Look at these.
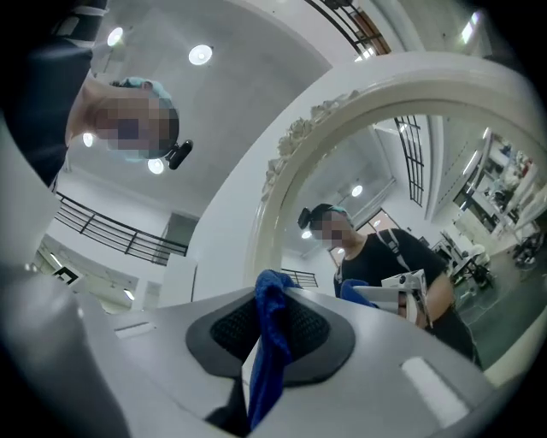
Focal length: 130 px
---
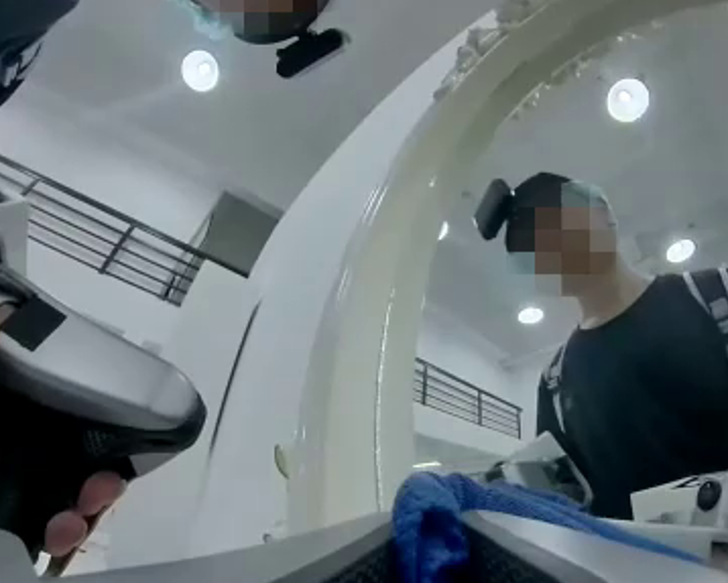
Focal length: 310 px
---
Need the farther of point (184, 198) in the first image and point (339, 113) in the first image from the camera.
point (184, 198) in the first image
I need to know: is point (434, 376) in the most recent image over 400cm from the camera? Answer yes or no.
yes
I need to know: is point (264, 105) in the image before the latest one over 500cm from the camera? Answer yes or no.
no
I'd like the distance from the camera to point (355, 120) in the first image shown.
19.0cm
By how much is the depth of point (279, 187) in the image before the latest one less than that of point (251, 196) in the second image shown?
446.9cm
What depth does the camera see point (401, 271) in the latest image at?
24.8cm
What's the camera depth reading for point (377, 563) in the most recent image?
6.6cm
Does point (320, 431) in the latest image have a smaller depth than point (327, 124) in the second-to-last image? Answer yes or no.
yes
